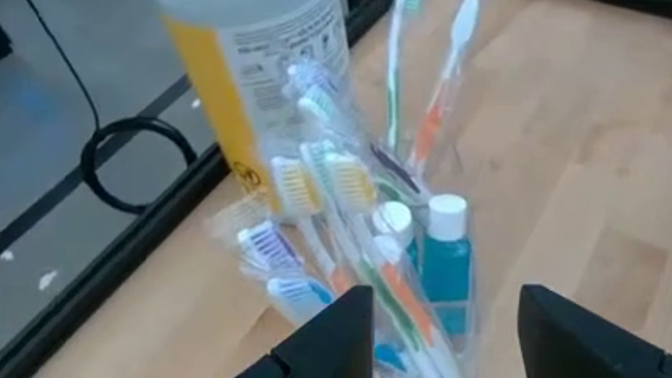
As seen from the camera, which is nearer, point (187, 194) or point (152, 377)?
point (152, 377)

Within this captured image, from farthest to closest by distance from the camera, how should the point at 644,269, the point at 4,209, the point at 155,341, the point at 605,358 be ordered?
1. the point at 4,209
2. the point at 155,341
3. the point at 644,269
4. the point at 605,358

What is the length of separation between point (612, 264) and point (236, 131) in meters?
0.28

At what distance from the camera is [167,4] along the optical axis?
0.30 metres

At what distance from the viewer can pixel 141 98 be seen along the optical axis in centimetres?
195.9

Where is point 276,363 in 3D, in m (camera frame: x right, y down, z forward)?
(-0.008, 0.023, 0.072)

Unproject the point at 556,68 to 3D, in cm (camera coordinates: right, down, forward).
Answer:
(21.3, -11.7, 50.8)

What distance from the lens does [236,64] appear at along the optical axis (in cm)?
31.7

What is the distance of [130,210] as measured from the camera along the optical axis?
5.135 ft

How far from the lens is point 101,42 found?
2218 millimetres

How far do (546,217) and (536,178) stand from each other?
3.9 cm

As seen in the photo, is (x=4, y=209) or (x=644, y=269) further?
(x=4, y=209)

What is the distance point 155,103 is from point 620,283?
5.917 feet

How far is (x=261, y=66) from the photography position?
1.043 ft

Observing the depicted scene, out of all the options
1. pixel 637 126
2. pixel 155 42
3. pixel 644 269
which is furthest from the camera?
pixel 155 42

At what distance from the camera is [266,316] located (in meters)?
0.39

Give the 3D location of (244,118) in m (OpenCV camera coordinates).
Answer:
(-0.056, -0.044, 0.349)

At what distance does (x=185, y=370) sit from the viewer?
14.87 inches

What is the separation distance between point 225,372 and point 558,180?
29.0cm

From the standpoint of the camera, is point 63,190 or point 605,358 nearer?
point 605,358

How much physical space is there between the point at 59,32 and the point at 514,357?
2.42 meters

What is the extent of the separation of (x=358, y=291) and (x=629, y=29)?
547mm

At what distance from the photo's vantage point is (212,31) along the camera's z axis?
30.1 centimetres
